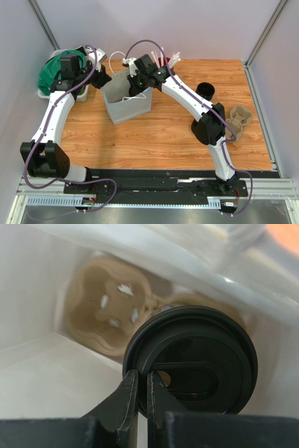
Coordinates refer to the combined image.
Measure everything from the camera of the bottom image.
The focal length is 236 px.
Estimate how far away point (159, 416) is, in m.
0.08
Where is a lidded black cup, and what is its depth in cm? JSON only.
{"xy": [196, 354], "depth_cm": 14.4}
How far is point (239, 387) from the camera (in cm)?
14.6
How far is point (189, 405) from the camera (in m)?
0.15
